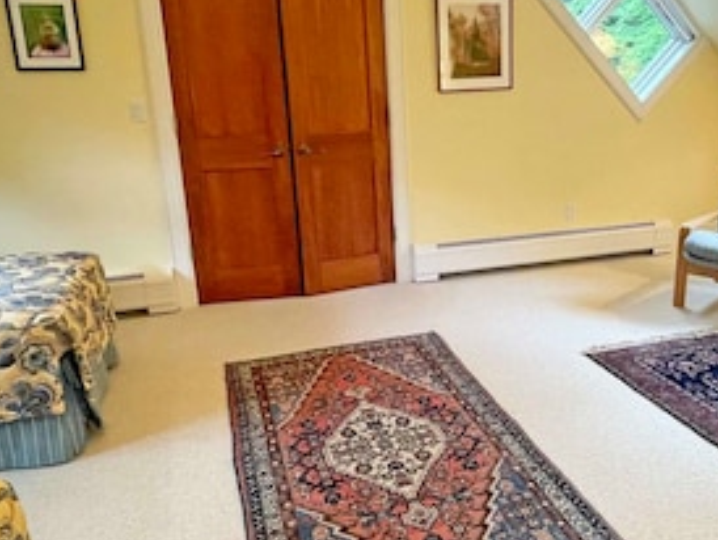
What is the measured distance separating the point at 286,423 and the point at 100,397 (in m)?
0.83

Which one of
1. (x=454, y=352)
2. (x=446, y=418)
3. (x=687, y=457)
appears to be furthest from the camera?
(x=454, y=352)

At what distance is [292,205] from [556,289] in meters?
1.69

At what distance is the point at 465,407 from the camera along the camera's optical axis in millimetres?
2801

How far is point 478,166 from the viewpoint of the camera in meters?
4.40

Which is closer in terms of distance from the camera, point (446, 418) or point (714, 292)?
point (446, 418)

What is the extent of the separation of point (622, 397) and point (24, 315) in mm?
2297

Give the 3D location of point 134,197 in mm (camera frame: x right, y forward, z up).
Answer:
(-1197, 4072, 402)

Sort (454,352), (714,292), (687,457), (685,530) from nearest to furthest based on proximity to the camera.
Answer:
1. (685,530)
2. (687,457)
3. (454,352)
4. (714,292)

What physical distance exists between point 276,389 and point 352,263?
1432 mm

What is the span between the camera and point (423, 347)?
11.2ft

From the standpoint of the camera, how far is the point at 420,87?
13.8ft

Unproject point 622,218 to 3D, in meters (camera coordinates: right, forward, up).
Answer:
(1.92, 4.71, 0.37)

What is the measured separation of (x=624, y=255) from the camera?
187 inches

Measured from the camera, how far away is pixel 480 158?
4393 mm

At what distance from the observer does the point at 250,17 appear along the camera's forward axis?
12.8ft

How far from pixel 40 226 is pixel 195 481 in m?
2.14

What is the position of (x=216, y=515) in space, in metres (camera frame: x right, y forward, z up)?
(-0.43, 2.30, -0.78)

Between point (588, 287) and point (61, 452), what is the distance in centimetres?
296

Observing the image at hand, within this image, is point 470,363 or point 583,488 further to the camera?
point 470,363

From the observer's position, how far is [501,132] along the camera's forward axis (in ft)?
14.4

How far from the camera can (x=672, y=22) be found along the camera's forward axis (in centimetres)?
452

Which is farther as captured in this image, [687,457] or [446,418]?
[446,418]
